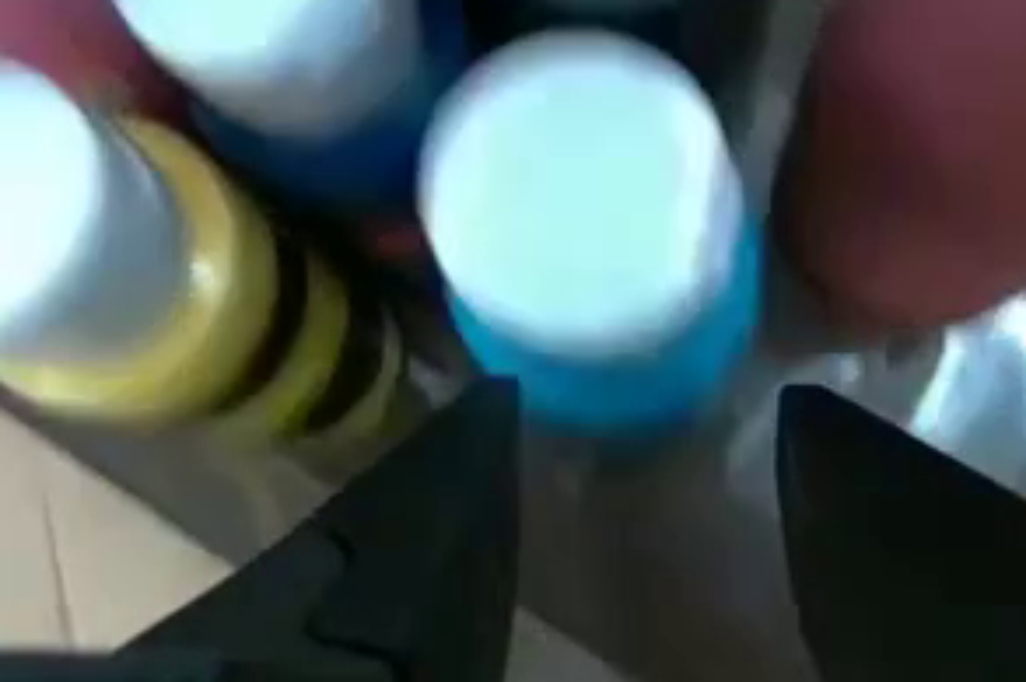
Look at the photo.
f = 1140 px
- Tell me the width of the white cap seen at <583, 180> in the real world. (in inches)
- About 1 in
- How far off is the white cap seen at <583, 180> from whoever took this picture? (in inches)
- About 4 in
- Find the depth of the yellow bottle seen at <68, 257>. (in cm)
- About 10 cm
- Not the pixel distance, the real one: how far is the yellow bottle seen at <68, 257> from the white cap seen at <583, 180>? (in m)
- About 0.05 m
